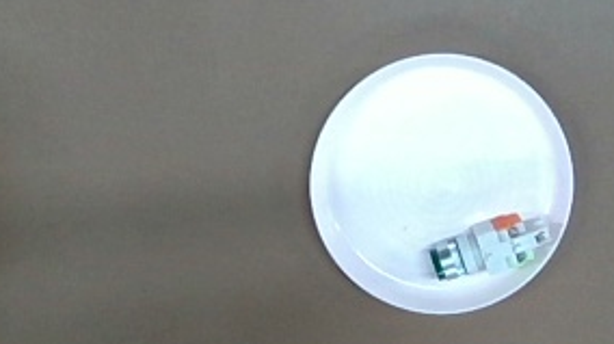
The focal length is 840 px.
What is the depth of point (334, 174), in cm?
60.1
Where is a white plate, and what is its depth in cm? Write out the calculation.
Pixel: (439, 187)
Endpoints: (310, 184), (574, 184)
Apparent span = 574 - 310 = 264 px
Real span ~ 18.6 cm
Depth = focal length * real span / apparent span = 840 * 18.6 / 264 = 59.2 cm
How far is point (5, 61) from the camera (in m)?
0.602
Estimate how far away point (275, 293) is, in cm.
61.8
